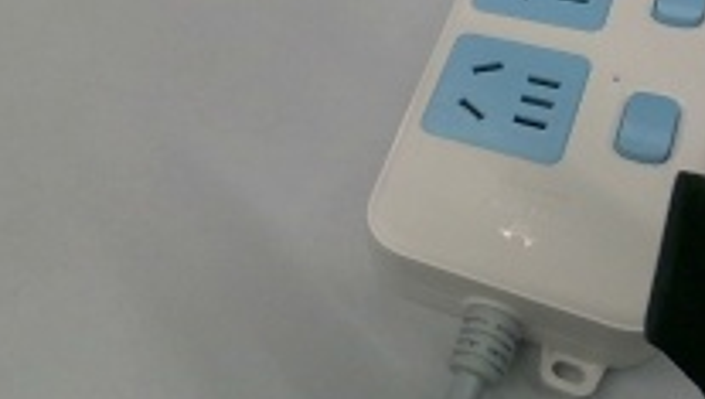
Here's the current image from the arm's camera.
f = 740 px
> Along the viewing direction, how far away is the spot at pixel <662, 144>?
18.4 cm
> Tell me how far into the scene the spot at pixel <49, 73> sits, measured from the camera.
25.6 cm
> Measure the straight-line distance from the spot at pixel <5, 281> to the spot at pixel <475, 18>.
16.0 cm
> From the camera's viewpoint, is the spot at pixel <25, 117> closer in than the spot at pixel <291, 359>? (Y/N)
N
> The spot at pixel <526, 298> or the spot at pixel <5, 281>, farther from camera?
the spot at pixel <5, 281>
> Give me the range from the camera to the spot at pixel <475, 18>.
20.8 cm
